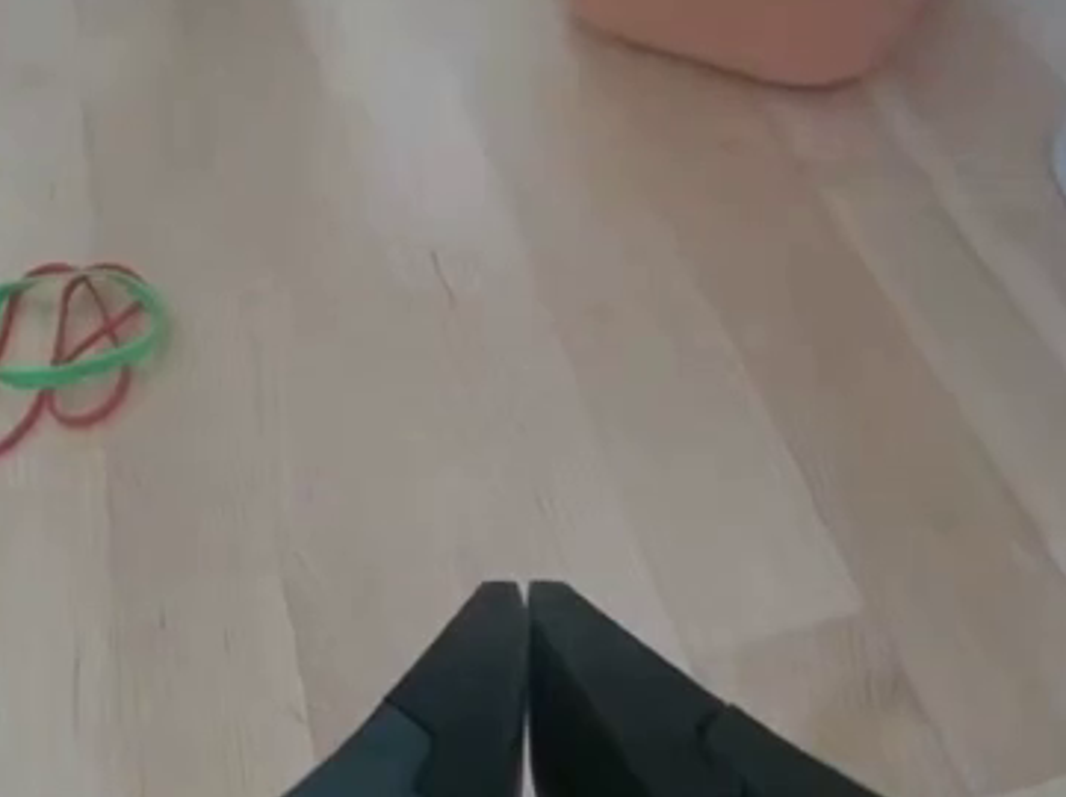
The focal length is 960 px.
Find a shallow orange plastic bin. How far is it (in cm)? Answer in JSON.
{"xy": [783, 19], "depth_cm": 30.7}
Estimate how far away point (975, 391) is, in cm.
26.1
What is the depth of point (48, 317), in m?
0.32
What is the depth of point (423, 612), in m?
0.25
